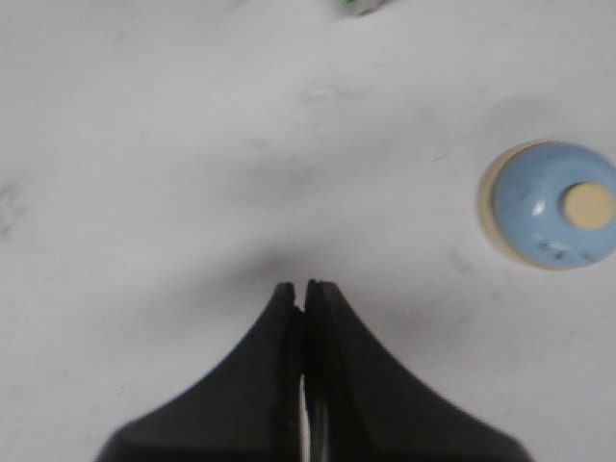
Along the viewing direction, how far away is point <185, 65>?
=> Roughly 9.3 inches
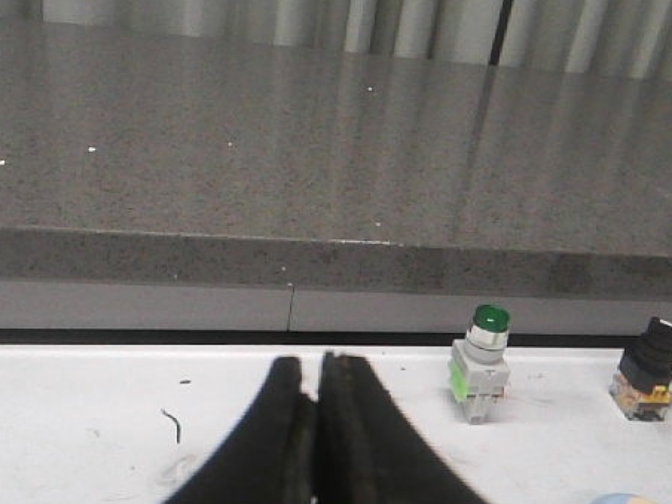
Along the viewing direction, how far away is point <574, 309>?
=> Roughly 23.9 inches
